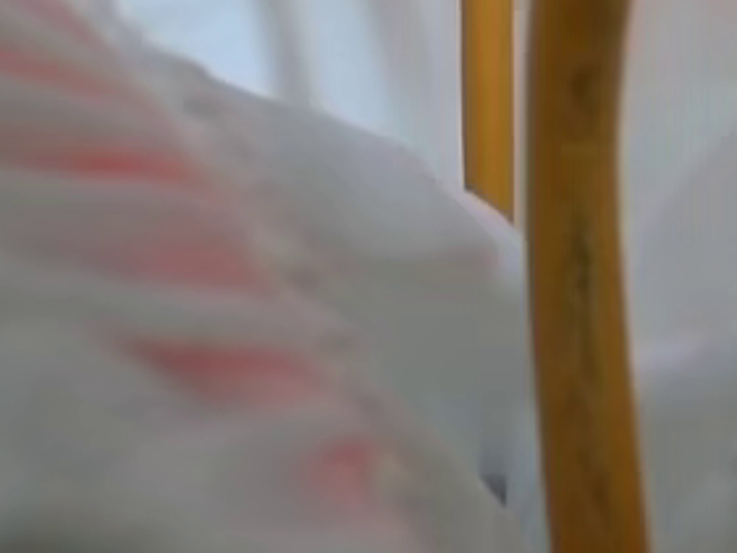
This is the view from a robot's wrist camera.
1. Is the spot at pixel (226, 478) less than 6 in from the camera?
Yes
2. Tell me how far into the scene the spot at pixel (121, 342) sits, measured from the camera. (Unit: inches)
3.8 in
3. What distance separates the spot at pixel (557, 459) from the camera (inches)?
3.8 in
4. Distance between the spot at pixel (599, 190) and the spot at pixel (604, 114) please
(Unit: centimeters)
0.7 cm
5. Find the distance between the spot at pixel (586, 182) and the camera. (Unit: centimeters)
9.3 cm
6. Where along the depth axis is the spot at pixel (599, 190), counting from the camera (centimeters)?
9.6 cm
